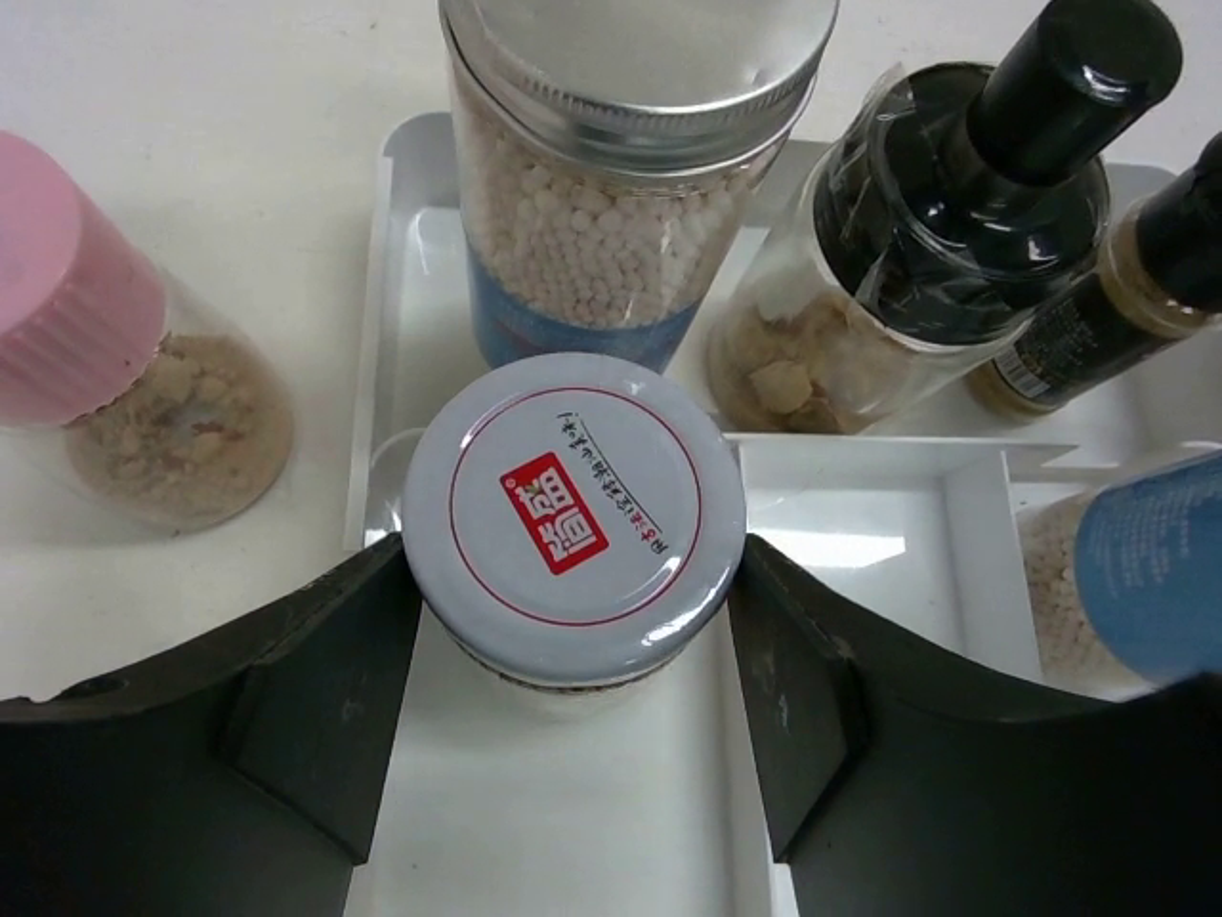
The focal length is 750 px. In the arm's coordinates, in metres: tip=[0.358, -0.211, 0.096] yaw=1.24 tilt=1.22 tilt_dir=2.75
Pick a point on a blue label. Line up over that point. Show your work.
Blue label: at (573, 333)
Going straight down, the gripper lands at: (573, 552)
Gap right in the picture ≈ -0.002 m
Gap up in the picture ≈ 0.045 m
Picture right, in the arm's axes = (cos(yaw), sin(yaw)) = (cos(1.24), sin(1.24)) = (0.325, 0.946)
Picture up, in the arm's axes = (-sin(yaw), cos(yaw)) = (-0.946, 0.325)
Move = gap right · picture right + gap up · picture up = -0.002 · (0.325, 0.946) + 0.045 · (-0.946, 0.325) = (-0.043, 0.013) m
Target = tip + move = (0.358, -0.211) + (-0.043, 0.013) = (0.315, -0.198) m
Distance to move = √((-0.043)² + 0.013²) = 0.045 m
Lined up to begin with (within 0.02 m)? 0.045 ≥ 0.02, so no
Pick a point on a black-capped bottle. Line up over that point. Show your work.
Black-capped bottle: at (955, 239)
Going straight down, the gripper lands at: (573, 552)
Gap right in the picture ≈ 0.071 m
Gap up in the picture ≈ 0.056 m
Picture right, in the arm's axes = (cos(yaw), sin(yaw)) = (cos(1.24), sin(1.24)) = (0.325, 0.946)
Picture up, in the arm's axes = (-sin(yaw), cos(yaw)) = (-0.946, 0.325)
Move = gap right · picture right + gap up · picture up = 0.071 · (0.325, 0.946) + 0.056 · (-0.946, 0.325) = (-0.030, 0.085) m
Target = tip + move = (0.358, -0.211) + (-0.030, 0.085) = (0.328, -0.126) m
Distance to move = √((-0.030)² + 0.085²) = 0.090 m
Lined up to begin with (within 0.02 m)? 0.090 ≥ 0.02, so no
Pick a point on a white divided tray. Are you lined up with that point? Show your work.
White divided tray: at (869, 526)
Going straight down, the gripper lands at: (573, 552)
Gap right in the picture ≈ 0.105 m
Gap up in the picture ≈ 0.028 m
Picture right, in the arm's axes = (cos(yaw), sin(yaw)) = (cos(1.24), sin(1.24)) = (0.325, 0.946)
Picture up, in the arm's axes = (-sin(yaw), cos(yaw)) = (-0.946, 0.325)
Move = gap right · picture right + gap up · picture up = 0.105 · (0.325, 0.946) + 0.028 · (-0.946, 0.325) = (0.008, 0.108) m
Target = tip + move = (0.358, -0.211) + (0.008, 0.108) = (0.366, -0.103) m
Distance to move = √(0.008² + 0.108²) = 0.108 m
Lined up (within 0.02 m)? 0.108 ≥ 0.02, so no
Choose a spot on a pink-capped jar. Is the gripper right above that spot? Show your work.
Pink-capped jar: at (105, 363)
Going straight down, the gripper lands at: (573, 552)
Gap right in the picture ≈ -0.093 m
Gap up in the picture ≈ 0.034 m
Picture right, in the arm's axes = (cos(yaw), sin(yaw)) = (cos(1.24), sin(1.24)) = (0.325, 0.946)
Picture up, in the arm's axes = (-sin(yaw), cos(yaw)) = (-0.946, 0.325)
Move = gap right · picture right + gap up · picture up = -0.093 · (0.325, 0.946) + 0.034 · (-0.946, 0.325) = (-0.062, -0.077) m
Target = tip + move = (0.358, -0.211) + (-0.062, -0.077) = (0.296, -0.288) m
Distance to move = √((-0.062)² + (-0.077)²) = 0.099 m
Lined up (within 0.02 m)? 0.099 ≥ 0.02, so no
